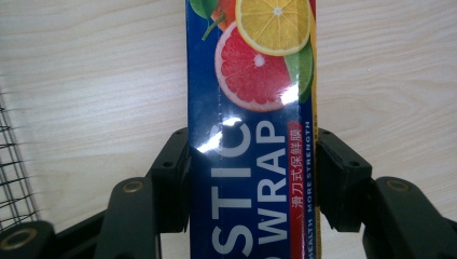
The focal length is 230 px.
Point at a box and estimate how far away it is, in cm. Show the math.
Pixel: (251, 36)
Opposite edges: (189, 130), (316, 128)
Apparent span = √((316 − 189)² + (130 − 128)²) = 127 px
Actual span ≈ 4.5 cm
Depth = focal length × actual span / apparent span = 230 × 4.5 / 127 = 8.1 cm
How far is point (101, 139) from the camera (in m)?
0.181
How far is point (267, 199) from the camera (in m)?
0.080
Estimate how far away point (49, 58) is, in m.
0.174
